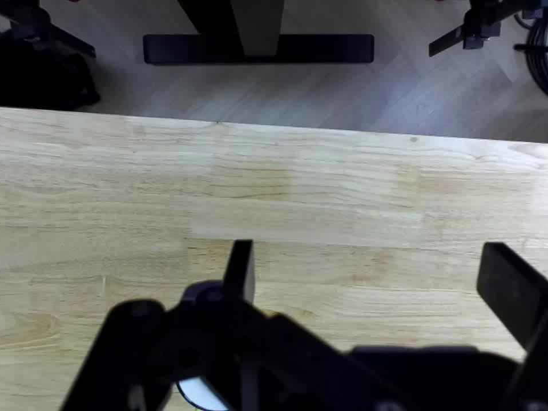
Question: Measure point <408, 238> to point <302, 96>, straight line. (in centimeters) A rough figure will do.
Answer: 77 cm

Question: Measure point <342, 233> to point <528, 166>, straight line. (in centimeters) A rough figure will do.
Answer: 24 cm

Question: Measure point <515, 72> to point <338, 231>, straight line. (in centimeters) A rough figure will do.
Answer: 103 cm

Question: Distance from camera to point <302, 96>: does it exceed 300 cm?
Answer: no

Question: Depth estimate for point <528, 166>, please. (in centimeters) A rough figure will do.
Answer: 50 cm

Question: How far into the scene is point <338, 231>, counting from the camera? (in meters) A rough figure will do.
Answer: 0.51 m

